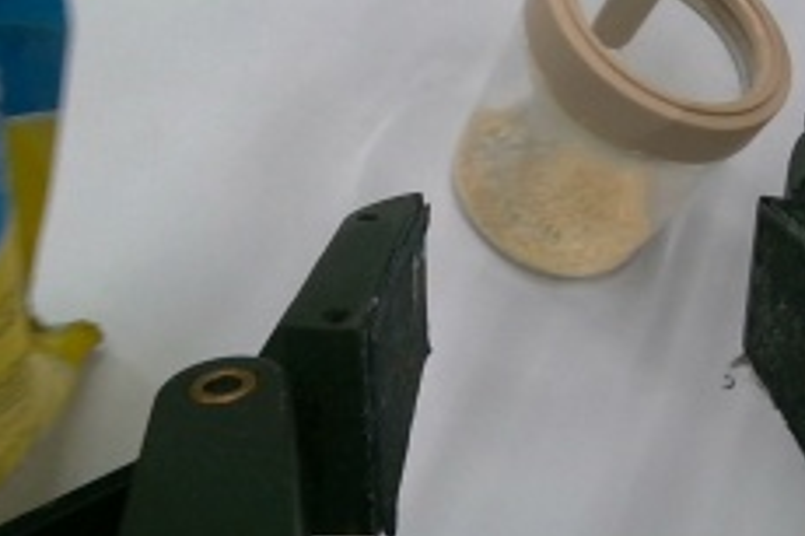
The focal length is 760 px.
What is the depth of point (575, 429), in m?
0.250
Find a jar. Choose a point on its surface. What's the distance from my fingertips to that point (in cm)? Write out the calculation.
Where the fingertips would meet: at (582, 259), depth ~ 11.2 cm
Jar: at (603, 120), depth ~ 20.3 cm
Forward = object depth - fingertip depth = 20.3 - 11.2 = 9.1 cm
Right of the fingertips ~ 1.4 cm
Down from the fingertips ~ -3.5 cm
Distance = sqrt(forward**2 + right**2 + down**2) = sqrt(9.1**2 + 1.4**2 + (-3.5)**2) = 9.8 cm
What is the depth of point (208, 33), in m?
0.273
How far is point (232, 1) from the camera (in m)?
0.283
